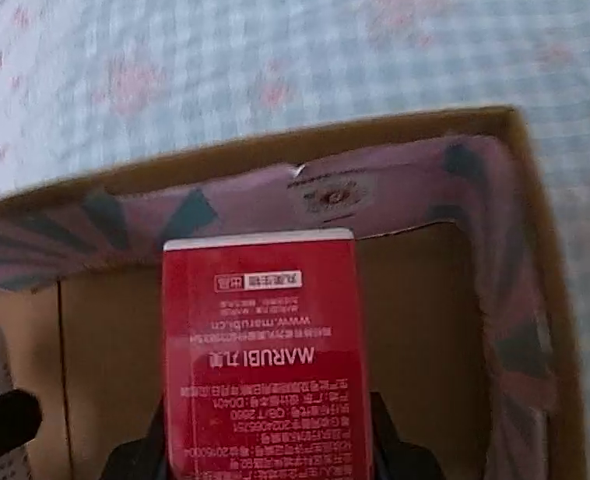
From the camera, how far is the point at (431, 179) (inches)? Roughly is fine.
7 inches.

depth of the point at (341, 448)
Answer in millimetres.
87 millimetres.

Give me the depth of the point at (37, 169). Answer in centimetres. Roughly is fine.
28 centimetres.

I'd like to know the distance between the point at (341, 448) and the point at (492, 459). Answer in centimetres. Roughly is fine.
13 centimetres.

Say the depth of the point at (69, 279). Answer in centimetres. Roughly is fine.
24 centimetres.

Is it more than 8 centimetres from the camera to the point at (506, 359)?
Yep.

